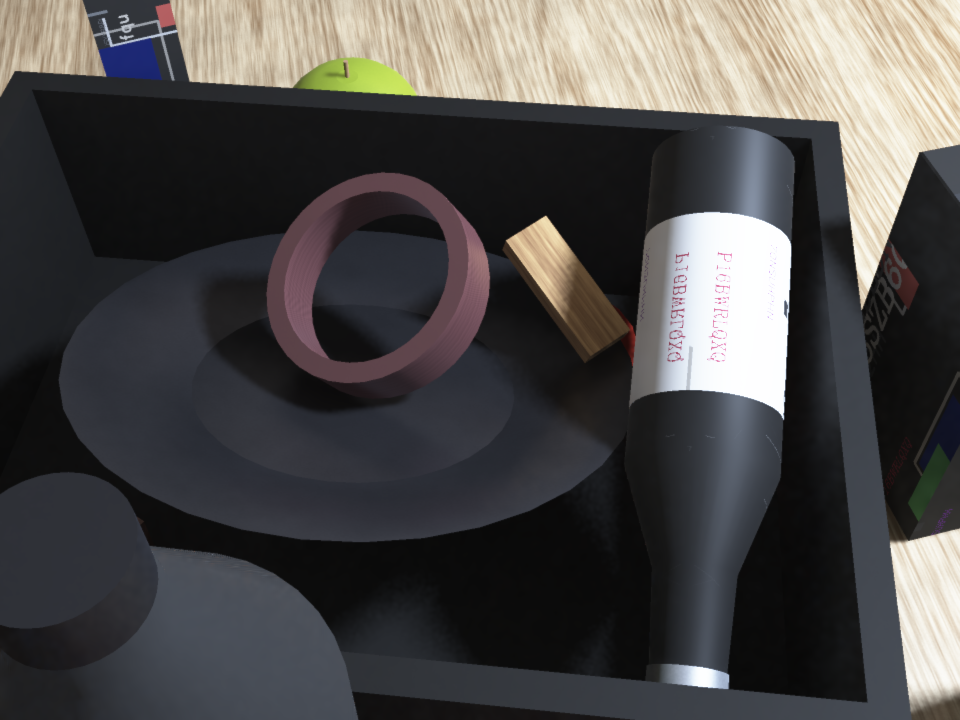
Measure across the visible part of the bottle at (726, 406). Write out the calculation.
Actual size ≈ 5.8 cm
Edges: (630, 398), (783, 412)
Size in the image = √((783 - 630)² + (412 - 398)²) = 154 px
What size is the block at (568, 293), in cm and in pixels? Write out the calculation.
Actual size ≈ 6.4 cm
Edges: (523, 230), (608, 347)
Size in the image = √((608 - 523)² + (347 - 230)²) = 145 px
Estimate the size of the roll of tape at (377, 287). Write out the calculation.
Actual size ≈ 9.2 cm
Edges: (299, 366), (456, 209)
Size in the image = √((456 - 299)² + (366 - 209)²) = 222 px
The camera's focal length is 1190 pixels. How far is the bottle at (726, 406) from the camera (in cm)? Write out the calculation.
Distance from the camera = focal length × actual size / size in the image = 1190 × 5.8 / 154 = 44.8 cm
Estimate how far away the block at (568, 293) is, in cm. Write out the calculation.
Distance from the camera = focal length × actual size / size in the image = 1190 × 6.4 / 145 = 52.5 cm
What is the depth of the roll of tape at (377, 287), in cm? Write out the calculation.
Distance from the camera = focal length × actual size / size in the image = 1190 × 9.2 / 222 = 49.3 cm
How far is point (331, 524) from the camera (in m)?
0.417
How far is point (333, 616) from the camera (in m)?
0.529
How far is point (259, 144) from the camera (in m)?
0.591
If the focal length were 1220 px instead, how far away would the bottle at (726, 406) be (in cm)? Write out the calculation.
Distance from the camera = focal length × actual size / size in the image = 1220 × 5.8 / 154 = 45.9 cm
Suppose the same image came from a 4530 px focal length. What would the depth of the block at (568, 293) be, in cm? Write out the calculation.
Distance from the camera = focal length × actual size / size in the image = 4530 × 6.4 / 145 = 199.9 cm
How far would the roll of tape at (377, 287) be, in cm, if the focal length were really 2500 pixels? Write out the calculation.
Distance from the camera = focal length × actual size / size in the image = 2500 × 9.2 / 222 = 103.6 cm
